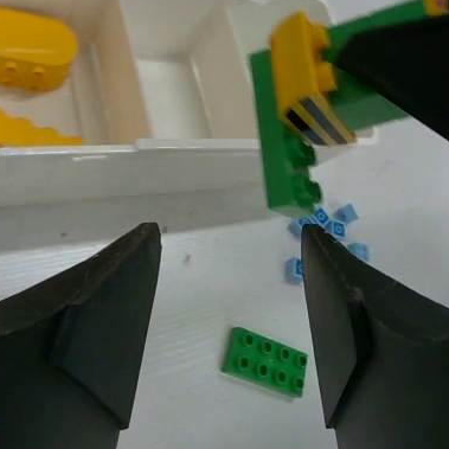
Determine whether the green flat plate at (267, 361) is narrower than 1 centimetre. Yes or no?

no

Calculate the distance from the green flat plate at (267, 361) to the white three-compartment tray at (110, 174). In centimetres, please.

17.1

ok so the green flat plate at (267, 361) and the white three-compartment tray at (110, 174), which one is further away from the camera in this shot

green flat plate

